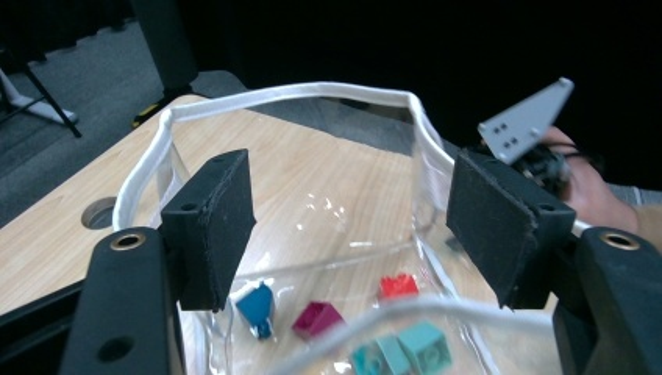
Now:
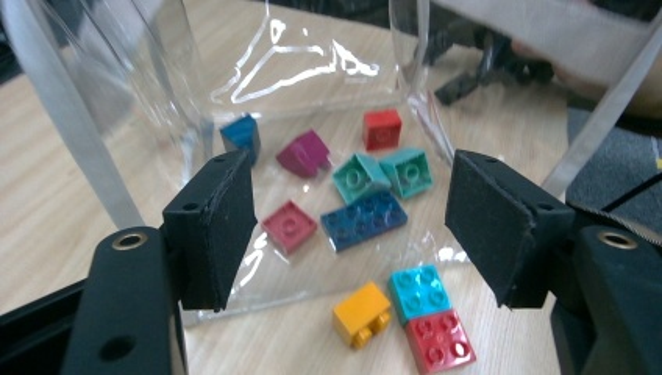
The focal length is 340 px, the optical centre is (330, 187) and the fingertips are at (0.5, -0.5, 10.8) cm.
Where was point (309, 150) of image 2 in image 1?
[324, 319]
